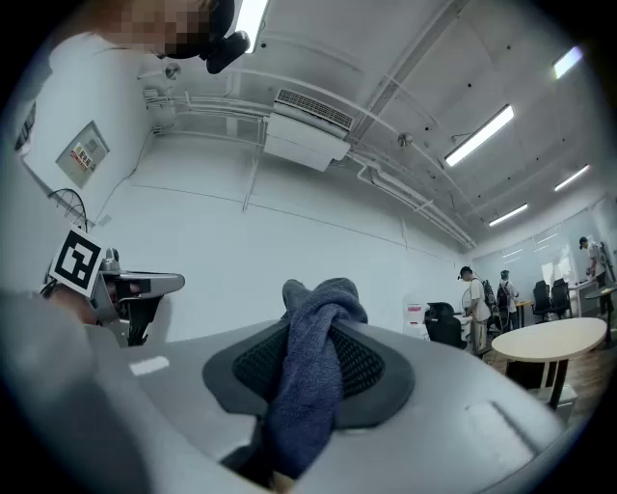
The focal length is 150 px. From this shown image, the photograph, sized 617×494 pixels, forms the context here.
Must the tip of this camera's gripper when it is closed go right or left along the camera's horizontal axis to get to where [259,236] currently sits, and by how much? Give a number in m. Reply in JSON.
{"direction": "left", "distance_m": 0.509}

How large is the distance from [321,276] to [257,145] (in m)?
1.906

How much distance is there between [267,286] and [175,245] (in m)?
0.997

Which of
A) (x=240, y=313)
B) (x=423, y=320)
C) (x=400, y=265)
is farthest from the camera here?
(x=400, y=265)

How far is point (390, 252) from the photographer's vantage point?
7.004 feet

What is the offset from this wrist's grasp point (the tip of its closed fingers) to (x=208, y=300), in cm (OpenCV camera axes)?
(-88.5, 42.3, 99.3)

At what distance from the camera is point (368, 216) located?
2211 millimetres

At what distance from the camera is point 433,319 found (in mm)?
1095

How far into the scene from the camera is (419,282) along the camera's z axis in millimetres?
2207

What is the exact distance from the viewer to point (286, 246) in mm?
1543

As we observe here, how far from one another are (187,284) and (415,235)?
3688 mm

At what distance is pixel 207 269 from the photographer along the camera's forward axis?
1.180 meters

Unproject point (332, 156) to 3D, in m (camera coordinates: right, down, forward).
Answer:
(0.287, -1.141, 1.663)

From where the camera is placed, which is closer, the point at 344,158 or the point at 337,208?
the point at 337,208

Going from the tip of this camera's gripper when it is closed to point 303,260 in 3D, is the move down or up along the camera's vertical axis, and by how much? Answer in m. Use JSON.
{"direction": "down", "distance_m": 0.099}

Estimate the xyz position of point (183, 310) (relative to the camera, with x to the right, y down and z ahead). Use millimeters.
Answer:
(-1104, 556, 983)

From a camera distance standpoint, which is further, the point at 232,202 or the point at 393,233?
the point at 393,233

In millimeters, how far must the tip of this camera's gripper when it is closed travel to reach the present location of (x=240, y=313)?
1335

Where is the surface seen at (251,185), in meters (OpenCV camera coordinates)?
(-0.686, -0.720, 1.575)

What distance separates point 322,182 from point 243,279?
1.719 metres

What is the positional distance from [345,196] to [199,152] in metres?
2.252

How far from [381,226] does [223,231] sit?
2257 millimetres

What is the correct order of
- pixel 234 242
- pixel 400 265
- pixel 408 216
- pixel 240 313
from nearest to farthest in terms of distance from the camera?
pixel 240 313 → pixel 234 242 → pixel 400 265 → pixel 408 216

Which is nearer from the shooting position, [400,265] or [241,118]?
[241,118]

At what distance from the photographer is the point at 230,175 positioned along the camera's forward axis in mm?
1582

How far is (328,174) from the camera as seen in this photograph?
2.223 meters

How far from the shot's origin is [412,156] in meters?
2.171
